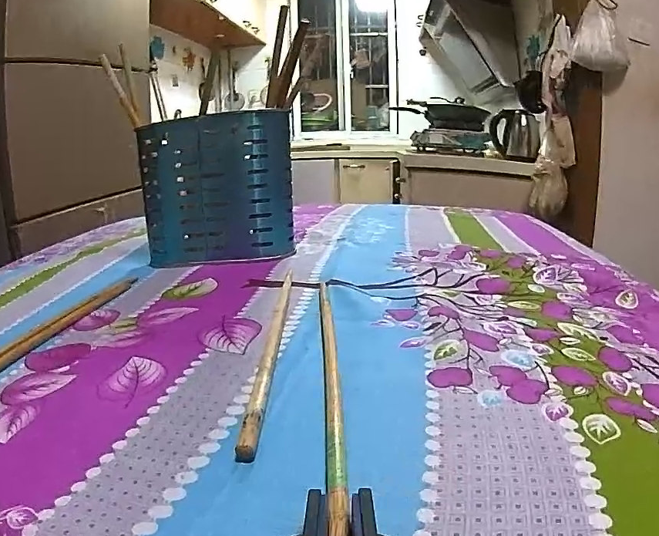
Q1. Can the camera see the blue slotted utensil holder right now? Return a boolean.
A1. true

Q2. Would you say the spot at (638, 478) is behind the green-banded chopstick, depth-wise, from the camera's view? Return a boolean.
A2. false

